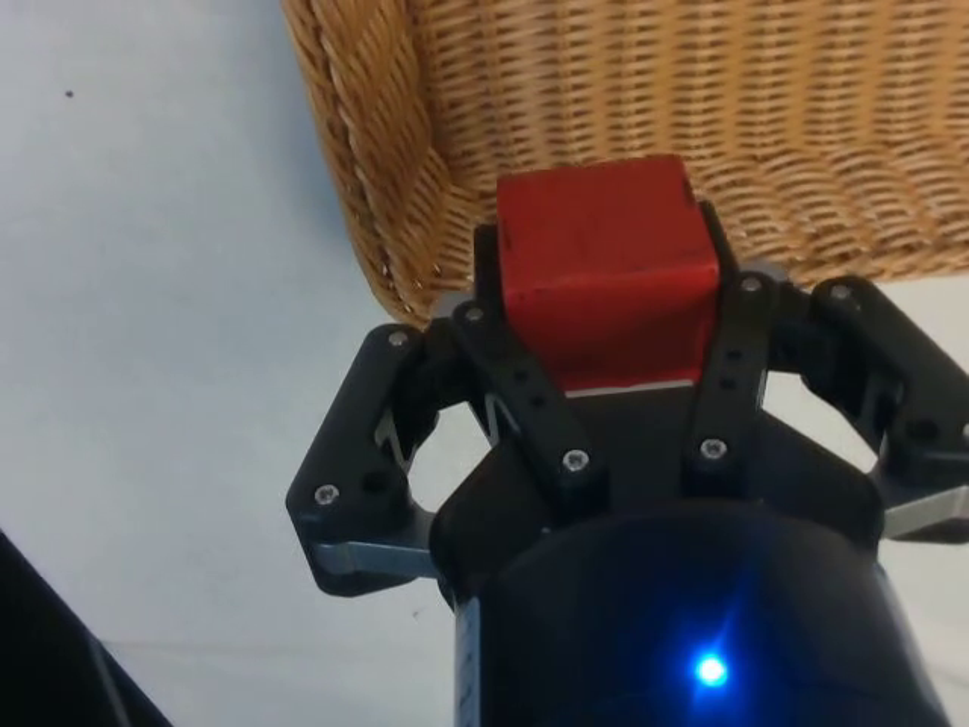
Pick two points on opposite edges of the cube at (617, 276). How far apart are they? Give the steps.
Actual span ≈ 4.2 cm
Edge pixels: (503, 289), (720, 265)
Span in the image = √((720 - 503)² + (289 - 265)²) = 218 px
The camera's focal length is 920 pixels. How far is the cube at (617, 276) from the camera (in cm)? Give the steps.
Depth = focal length · actual span / span in the image = 920 · 4.2 / 218 = 17.7 cm
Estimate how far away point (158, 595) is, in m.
0.606
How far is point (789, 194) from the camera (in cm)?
36.1
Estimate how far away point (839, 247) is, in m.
0.348
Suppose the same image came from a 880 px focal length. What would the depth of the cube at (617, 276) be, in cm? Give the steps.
Depth = focal length · actual span / span in the image = 880 · 4.2 / 218 = 17.0 cm
